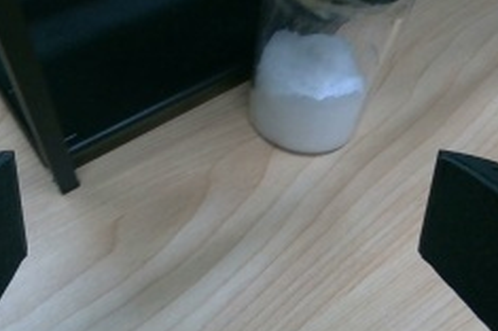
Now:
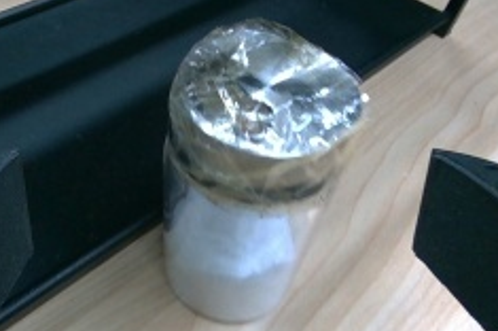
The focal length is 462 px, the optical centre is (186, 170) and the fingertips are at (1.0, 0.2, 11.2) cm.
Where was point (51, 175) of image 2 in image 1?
[152, 36]
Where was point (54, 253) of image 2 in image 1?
[158, 89]
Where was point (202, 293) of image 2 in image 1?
[282, 121]
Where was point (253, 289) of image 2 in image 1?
[328, 114]
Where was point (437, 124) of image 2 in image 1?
out of view
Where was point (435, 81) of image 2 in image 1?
out of view
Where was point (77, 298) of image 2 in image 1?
[174, 130]
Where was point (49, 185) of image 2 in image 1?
[150, 43]
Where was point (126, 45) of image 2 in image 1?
out of view
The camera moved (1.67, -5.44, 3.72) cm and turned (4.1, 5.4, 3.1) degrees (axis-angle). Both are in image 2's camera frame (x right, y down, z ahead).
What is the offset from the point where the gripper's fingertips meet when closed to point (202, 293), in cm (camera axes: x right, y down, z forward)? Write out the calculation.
Match in image 1: (282, 121)
Lens distortion: small
Corrected for the turn = (282, 121) rotated by (-4.1, -5.4, -3.1) degrees = (235, 151)
Shift in y = 151 - 293 = -142 px
Pixels from centre = 151 - 170 = -19 px
Depth = (focal length * move down - pixels from centre * move ahead) / shift = (462 * (-5.44) - (-19) * 3.72) / (-142) = (-2513.28 - (-70.68)) / (-142) = -2442.6 / (-142) = 17.2 cm
Right of the camera = (x - centre x) * depth / focal length = (202 - 186) * 17.2 / 462 = 0.6 cm
Down from the camera = (y - centre y) * depth / focal length = (293 - 170) * 17.2 / 462 = 4.6 cm
From the fingertips = (right, down, depth) - fingertips = (0.6, 4.6, 17.2) - (1.0, 0.2, 11.2) = (-0.4, 4.4, 6.0) cm
Between the fingers? no
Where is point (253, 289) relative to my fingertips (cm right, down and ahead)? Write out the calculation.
Match in image 1: (328, 114)
Lens distortion: small
Corrected for the turn = (328, 114) rotated by (-4.1, -5.4, -3.1) degrees = (279, 142)
Shift in y = 142 - 289 = -147 px
Pixels from centre = 142 - 170 = -28 px
Depth = (focal length * move down - pixels from centre * move ahead) / shift = (462 * (-5.44) - (-28) * 3.72) / (-147) = (-2513.28 - (-104.16)) / (-147) = -2409.12 / (-147) = 16.4 cm
Right of the camera = (x - centre x) * depth / focal length = (253 - 186) * 16.4 / 462 = 2.4 cm
Down from the camera = (y - centre y) * depth / focal length = (289 - 170) * 16.4 / 462 = 4.2 cm
From the fingertips = (right, down, depth) - fingertips = (2.4, 4.2, 16.4) - (1.0, 0.2, 11.2) = (1.4, 4.0, 5.2) cm
Between the fingers? no
